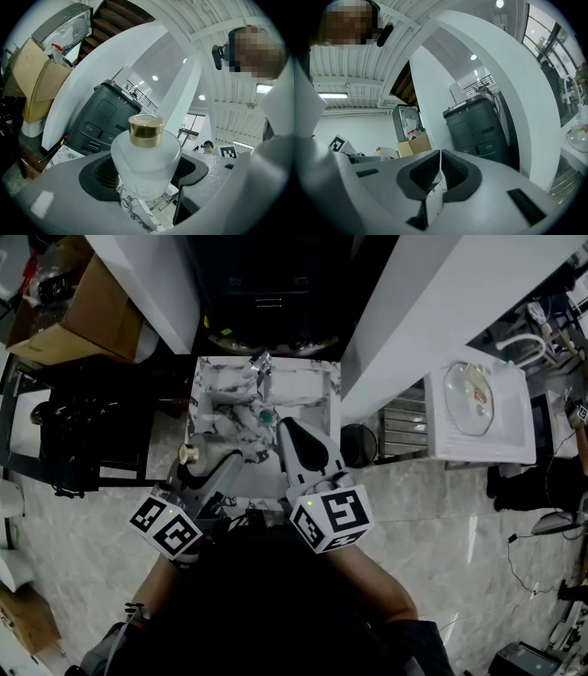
Find which of the frosted white bottle at (145, 160) and the spot at (174, 88) lies farther from the camera.
The spot at (174, 88)

From where the camera stands, is the spot at (176, 132) or the spot at (151, 76) closer?
The spot at (176, 132)

how far between the spot at (111, 94) and the frosted white bottle at (145, 160)
I need it in centimeters.
~67 cm

I need the actual distance from the spot at (174, 88) to the spot at (176, 132), not the on-screen one. I need it in centimeters.
~50 cm

Estimate how far from the lens the spot at (104, 141) is. I need it in centimeters.
~61 cm

